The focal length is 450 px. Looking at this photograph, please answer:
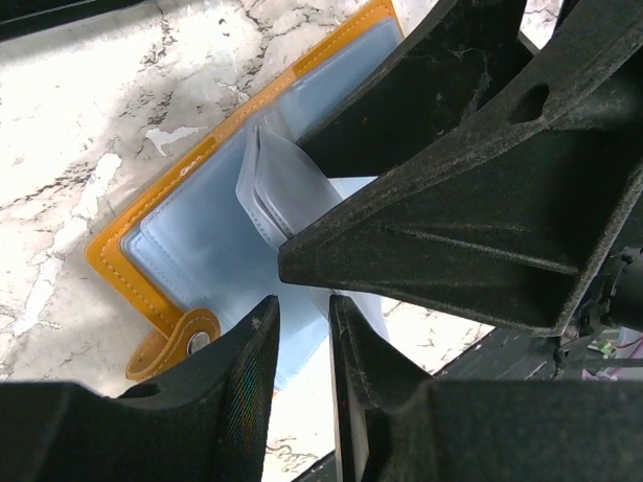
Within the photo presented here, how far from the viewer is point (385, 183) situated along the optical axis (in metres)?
0.115

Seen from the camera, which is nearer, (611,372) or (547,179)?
(547,179)

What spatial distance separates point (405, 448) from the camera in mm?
40

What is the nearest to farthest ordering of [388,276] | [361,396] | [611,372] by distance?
[361,396], [388,276], [611,372]

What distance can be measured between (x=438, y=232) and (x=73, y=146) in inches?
4.39

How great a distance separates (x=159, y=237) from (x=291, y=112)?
0.224 feet

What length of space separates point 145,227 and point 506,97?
0.113 metres

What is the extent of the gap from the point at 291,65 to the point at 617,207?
12.6 centimetres

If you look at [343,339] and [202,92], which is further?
[202,92]

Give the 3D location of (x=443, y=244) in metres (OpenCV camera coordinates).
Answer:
(0.033, 0.001, 0.122)

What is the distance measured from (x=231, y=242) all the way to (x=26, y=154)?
69mm

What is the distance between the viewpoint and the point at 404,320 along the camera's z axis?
0.252m

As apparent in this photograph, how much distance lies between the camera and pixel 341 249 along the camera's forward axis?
0.413 feet

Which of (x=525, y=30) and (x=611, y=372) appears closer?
(x=525, y=30)

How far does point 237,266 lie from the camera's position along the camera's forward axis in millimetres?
171

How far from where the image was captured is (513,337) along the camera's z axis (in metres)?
0.333

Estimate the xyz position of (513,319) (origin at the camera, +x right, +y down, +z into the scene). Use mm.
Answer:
(53, 22, 123)

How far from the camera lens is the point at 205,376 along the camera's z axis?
3.18 inches

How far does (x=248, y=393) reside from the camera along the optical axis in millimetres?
85

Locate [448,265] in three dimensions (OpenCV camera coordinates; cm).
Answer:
(3.5, 0.7, 12.7)

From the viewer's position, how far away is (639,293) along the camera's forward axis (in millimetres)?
375

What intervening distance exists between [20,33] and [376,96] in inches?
4.20

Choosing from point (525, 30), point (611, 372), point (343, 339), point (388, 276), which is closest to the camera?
point (343, 339)
